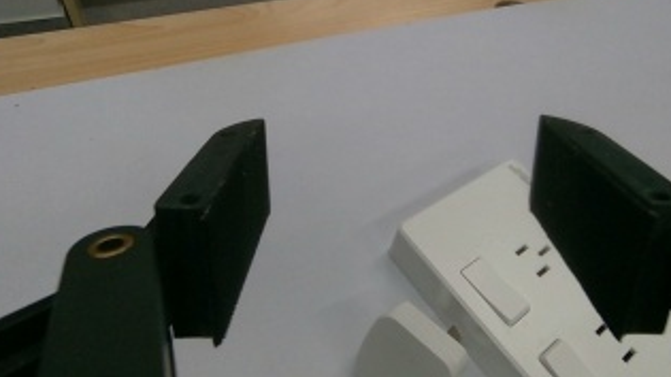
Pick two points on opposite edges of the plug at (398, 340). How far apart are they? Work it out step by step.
True span ≈ 3.6 cm
Endpoints: (363, 340), (456, 340)
Span in the image = 456 - 363 = 93 px
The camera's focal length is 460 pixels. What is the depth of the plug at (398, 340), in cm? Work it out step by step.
Distance from the camera = focal length × true span / span in the image = 460 × 3.6 / 93 = 17.8 cm
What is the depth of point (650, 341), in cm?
19.0
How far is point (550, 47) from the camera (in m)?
0.391
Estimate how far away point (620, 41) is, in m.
0.413
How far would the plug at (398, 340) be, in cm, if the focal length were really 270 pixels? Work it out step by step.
Distance from the camera = focal length × true span / span in the image = 270 × 3.6 / 93 = 10.5 cm
